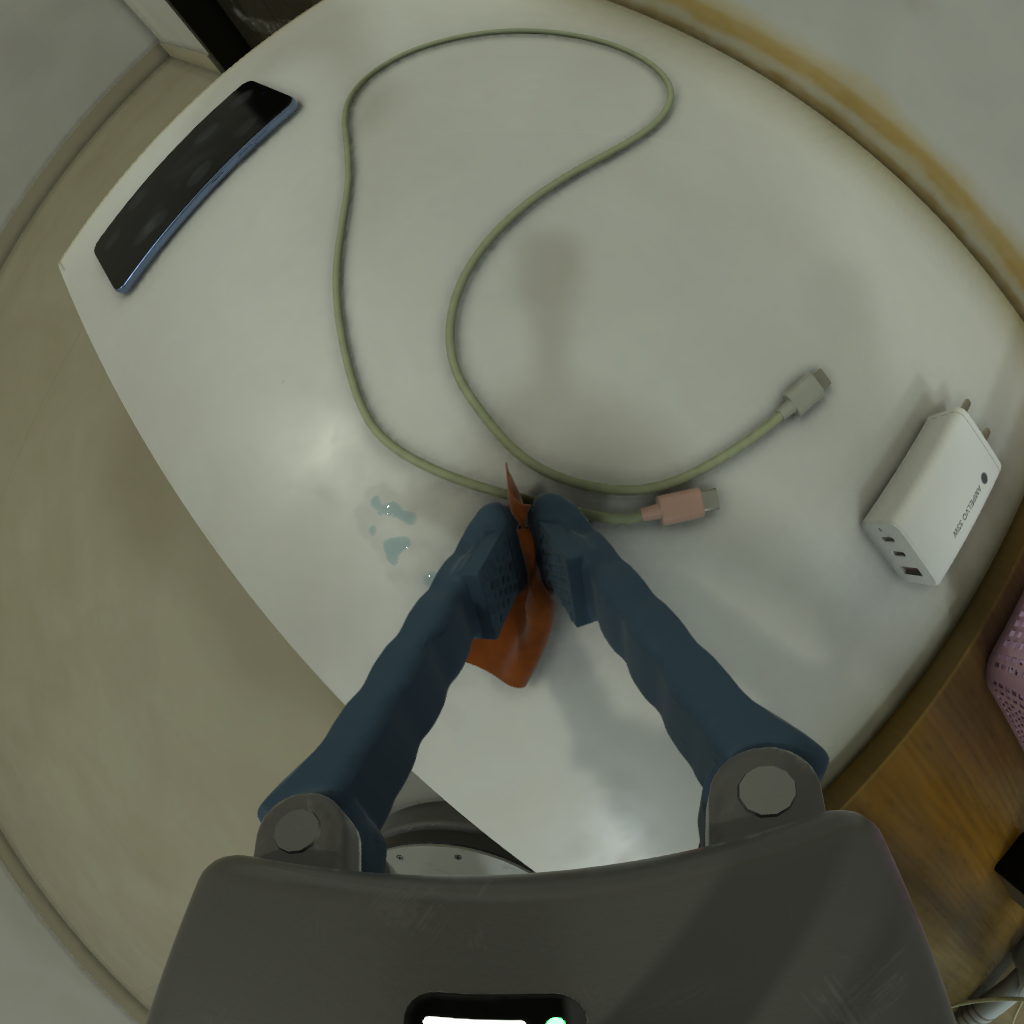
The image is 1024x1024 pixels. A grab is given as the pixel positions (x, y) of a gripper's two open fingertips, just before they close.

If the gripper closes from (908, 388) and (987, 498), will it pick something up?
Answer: Yes

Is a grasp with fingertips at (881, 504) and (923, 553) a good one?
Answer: No

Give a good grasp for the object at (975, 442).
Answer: [[840, 465], [952, 585]]

